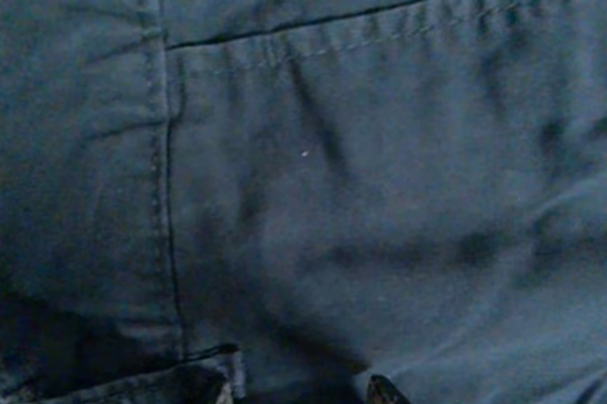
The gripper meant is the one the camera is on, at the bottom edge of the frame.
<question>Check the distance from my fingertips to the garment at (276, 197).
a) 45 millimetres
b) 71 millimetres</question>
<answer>a) 45 millimetres</answer>
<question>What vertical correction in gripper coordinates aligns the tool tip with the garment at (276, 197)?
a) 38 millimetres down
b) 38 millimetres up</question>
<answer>b) 38 millimetres up</answer>
